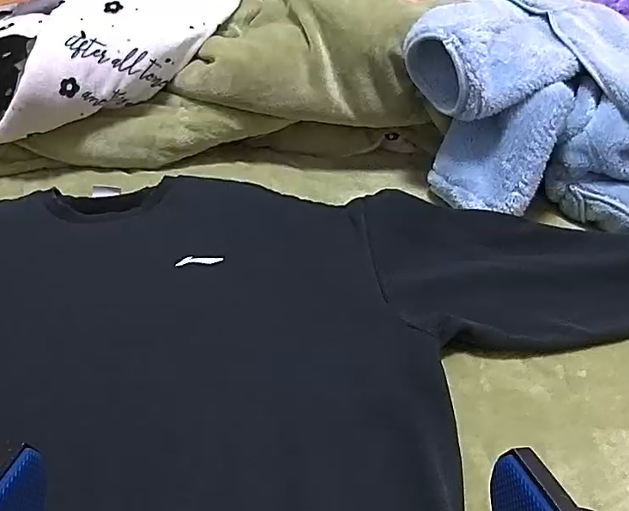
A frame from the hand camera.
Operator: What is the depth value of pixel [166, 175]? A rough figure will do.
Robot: Somewhere near 68 centimetres.
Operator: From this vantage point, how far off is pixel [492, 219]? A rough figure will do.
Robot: It's about 58 centimetres away.
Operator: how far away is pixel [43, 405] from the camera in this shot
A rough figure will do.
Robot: Depth: 35 centimetres.
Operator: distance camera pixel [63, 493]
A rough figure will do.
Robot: Looks like 30 centimetres.
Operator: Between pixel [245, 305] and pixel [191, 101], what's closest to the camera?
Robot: Should be pixel [245, 305].
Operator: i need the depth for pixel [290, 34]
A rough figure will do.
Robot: 66 centimetres from the camera.
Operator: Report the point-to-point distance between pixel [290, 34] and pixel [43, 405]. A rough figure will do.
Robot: They're about 54 centimetres apart.
